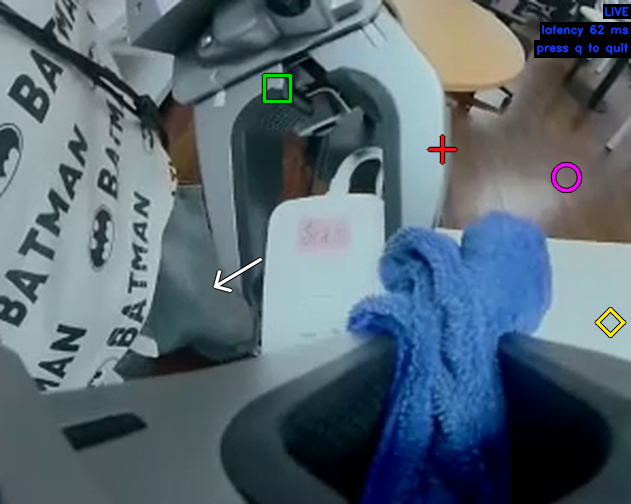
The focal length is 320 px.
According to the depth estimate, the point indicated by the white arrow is 18.5 inches from the camera.
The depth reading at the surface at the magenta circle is 62.8 inches.
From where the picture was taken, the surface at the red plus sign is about 4.1 inches away.
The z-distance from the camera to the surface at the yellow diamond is 14.0 inches.
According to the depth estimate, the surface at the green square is 4.9 inches from the camera.
